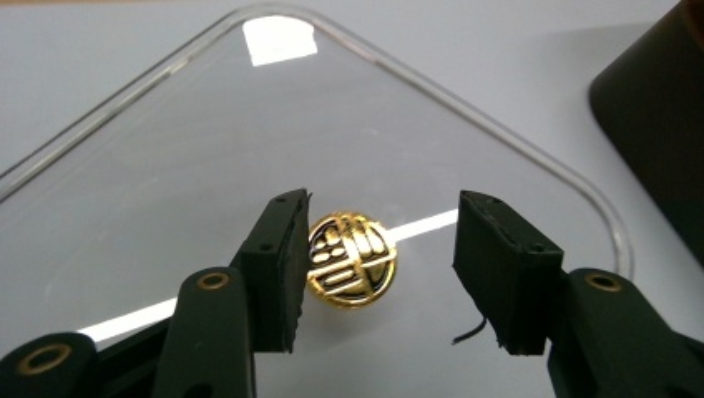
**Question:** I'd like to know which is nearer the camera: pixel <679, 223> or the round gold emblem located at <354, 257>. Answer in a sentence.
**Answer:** Checking pixel <679, 223> against the round gold emblem located at <354, 257>, the one with less depth is the round gold emblem located at <354, 257>.

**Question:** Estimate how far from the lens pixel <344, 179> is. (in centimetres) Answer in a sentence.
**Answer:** In camera coordinates, pixel <344, 179> has a depth of 17.5 cm.

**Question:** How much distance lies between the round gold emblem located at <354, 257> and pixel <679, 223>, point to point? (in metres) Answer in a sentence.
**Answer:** distance from the round gold emblem located at <354, 257> to pixel <679, 223> is roughly 0.200 m

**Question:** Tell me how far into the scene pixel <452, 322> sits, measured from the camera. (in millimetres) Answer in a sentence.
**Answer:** The distance from the camera to pixel <452, 322> is 155 mm.

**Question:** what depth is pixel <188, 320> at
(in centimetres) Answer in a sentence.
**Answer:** The camera is separated from pixel <188, 320> by 5.8 cm.

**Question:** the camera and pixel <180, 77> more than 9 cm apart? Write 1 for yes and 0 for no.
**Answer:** 1

